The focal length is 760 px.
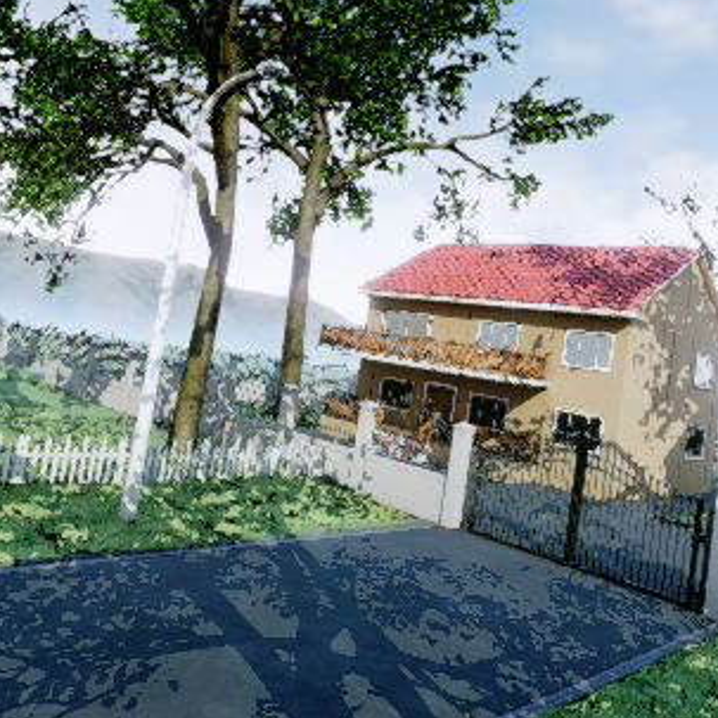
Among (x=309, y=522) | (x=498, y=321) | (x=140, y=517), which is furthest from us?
(x=498, y=321)

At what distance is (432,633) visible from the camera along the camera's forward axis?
1170 centimetres

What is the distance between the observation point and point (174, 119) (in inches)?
770

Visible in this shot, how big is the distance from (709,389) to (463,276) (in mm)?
11756

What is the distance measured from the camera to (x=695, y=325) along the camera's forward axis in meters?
31.1

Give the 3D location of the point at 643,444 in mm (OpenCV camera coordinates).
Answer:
(10697, 3078, 28612)

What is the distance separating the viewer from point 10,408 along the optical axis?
2601 cm

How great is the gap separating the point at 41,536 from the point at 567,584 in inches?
388

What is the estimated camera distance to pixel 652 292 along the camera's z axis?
27222 millimetres

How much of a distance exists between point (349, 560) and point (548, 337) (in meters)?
16.7

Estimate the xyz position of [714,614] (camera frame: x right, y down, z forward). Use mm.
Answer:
(6728, 4751, 14695)

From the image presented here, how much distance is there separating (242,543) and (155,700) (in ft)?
21.3

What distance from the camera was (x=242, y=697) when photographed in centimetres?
889

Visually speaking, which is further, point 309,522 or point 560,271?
point 560,271

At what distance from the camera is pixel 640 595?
50.7 feet

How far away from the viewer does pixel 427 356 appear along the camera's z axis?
96.5 feet

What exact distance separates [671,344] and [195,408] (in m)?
18.8

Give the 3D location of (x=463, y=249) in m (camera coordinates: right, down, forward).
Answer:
(5.29, -5.60, 37.63)

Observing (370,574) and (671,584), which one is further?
(671,584)

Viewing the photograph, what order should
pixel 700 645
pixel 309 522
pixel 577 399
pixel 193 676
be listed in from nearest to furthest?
1. pixel 193 676
2. pixel 700 645
3. pixel 309 522
4. pixel 577 399

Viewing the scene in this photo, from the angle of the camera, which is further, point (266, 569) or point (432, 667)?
point (266, 569)

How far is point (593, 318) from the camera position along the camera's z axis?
27.9 meters

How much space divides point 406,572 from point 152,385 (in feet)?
19.4
